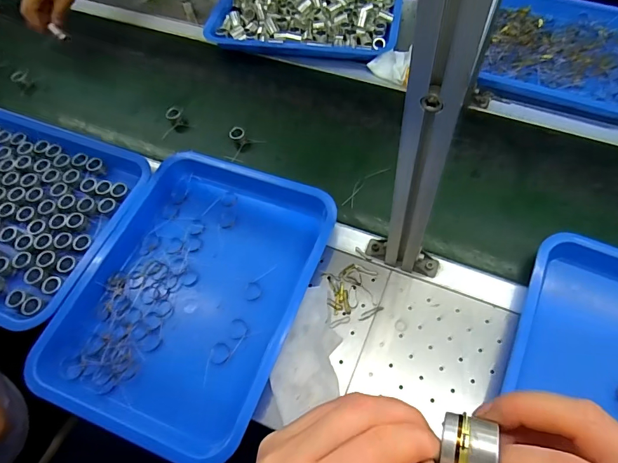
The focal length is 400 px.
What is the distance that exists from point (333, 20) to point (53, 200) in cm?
58.8

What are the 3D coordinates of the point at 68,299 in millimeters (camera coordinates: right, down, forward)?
(-315, 90, 559)

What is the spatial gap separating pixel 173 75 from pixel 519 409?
0.817m

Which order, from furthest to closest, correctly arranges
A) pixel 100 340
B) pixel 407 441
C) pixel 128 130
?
pixel 128 130, pixel 100 340, pixel 407 441

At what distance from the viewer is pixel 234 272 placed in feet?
1.907

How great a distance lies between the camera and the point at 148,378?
52.9cm

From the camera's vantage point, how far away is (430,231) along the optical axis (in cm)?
57.7

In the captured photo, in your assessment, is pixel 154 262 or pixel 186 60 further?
pixel 186 60

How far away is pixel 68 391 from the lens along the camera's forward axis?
0.522m

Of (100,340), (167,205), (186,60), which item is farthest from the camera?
(186,60)

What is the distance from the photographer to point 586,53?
2.361 feet

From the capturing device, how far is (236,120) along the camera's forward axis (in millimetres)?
741

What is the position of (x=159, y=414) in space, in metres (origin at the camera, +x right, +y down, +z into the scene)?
(-0.179, 0.220, 0.504)

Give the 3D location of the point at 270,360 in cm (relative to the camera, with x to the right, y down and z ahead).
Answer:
(-4.5, 15.8, 50.1)

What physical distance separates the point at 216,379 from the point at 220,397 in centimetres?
2.4

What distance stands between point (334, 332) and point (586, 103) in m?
0.583

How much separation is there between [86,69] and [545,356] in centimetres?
95.6

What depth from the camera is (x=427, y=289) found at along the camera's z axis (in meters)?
0.544

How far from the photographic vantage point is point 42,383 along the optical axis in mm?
518

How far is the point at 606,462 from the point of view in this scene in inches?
5.91

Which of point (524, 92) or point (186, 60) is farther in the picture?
point (186, 60)

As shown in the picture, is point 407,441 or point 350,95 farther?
point 350,95

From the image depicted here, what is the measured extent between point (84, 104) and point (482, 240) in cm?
74.7
